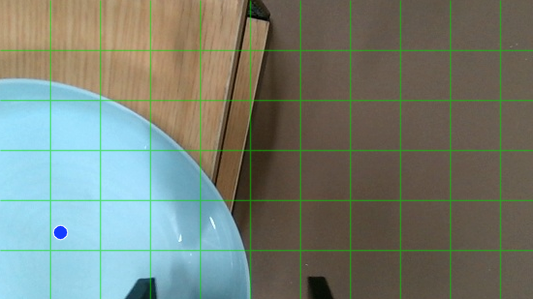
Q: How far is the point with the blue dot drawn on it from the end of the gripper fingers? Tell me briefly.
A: Something like 8.6 cm.
